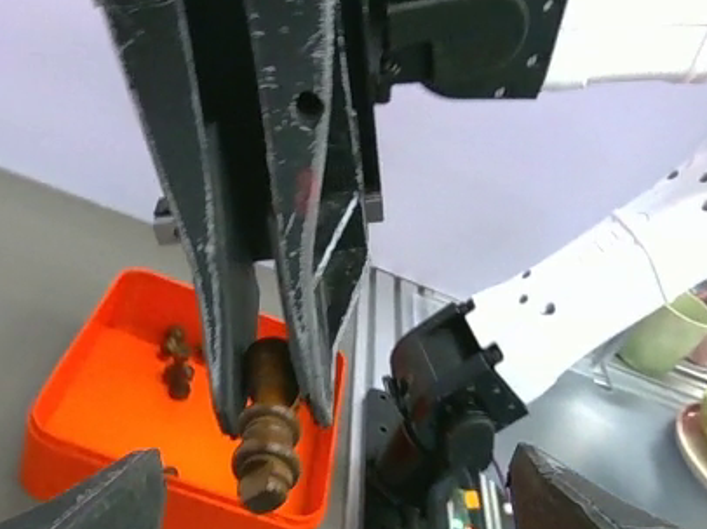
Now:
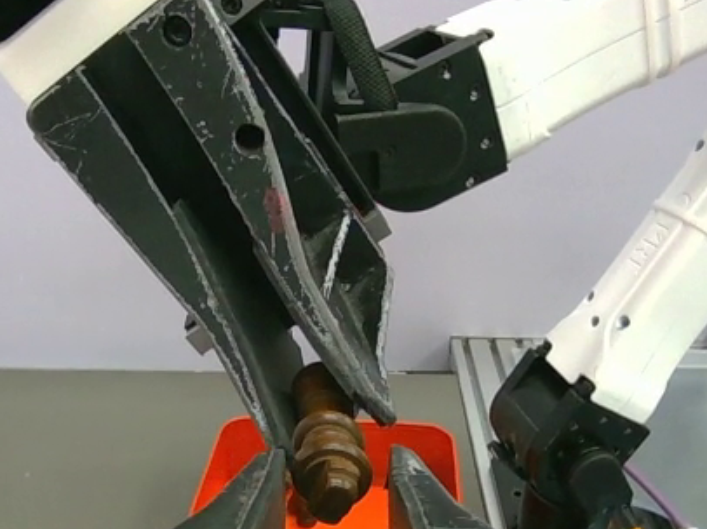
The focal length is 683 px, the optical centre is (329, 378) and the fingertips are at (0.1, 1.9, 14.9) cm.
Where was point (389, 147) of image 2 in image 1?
[444, 36]
